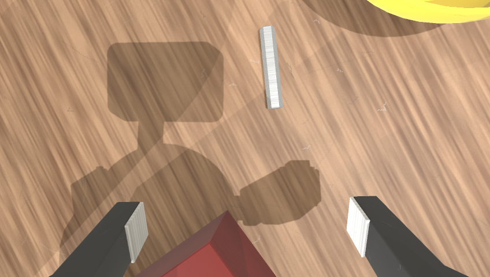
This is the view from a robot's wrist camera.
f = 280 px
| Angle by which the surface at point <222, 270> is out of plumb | 90 degrees |
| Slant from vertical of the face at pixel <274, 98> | 90 degrees |
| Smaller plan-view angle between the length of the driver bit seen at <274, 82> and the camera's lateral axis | 84 degrees |
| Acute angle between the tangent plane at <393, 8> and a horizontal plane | 80 degrees |
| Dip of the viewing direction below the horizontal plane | 84 degrees |
